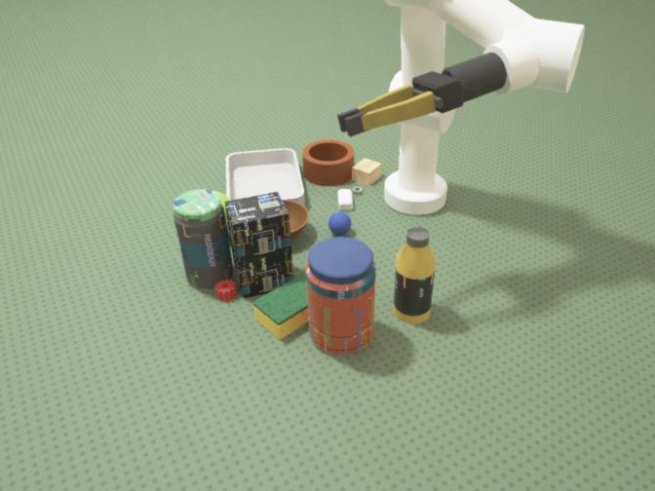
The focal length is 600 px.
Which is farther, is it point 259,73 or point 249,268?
point 259,73

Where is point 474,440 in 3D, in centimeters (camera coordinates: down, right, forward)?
(22.7, 17.1, 69.5)

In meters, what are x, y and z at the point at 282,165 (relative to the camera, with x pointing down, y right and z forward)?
(-0.162, -0.091, 1.213)

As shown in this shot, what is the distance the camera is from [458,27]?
32.53 inches

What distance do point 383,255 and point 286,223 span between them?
20.4 cm

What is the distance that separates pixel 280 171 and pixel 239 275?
14.23 inches

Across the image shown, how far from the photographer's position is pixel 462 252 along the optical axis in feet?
3.205

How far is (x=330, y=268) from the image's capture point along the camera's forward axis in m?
0.735

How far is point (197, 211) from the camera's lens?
0.840 meters

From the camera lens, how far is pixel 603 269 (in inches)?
36.82

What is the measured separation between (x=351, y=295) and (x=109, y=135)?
0.843 metres

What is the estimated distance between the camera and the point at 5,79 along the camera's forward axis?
63.46 inches

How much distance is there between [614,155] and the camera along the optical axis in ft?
4.018

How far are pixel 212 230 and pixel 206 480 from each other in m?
0.342

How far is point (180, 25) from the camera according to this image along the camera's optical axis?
1.956 m

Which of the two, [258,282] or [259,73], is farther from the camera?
[259,73]

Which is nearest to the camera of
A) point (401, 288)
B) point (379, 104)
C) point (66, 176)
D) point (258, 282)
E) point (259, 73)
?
point (379, 104)
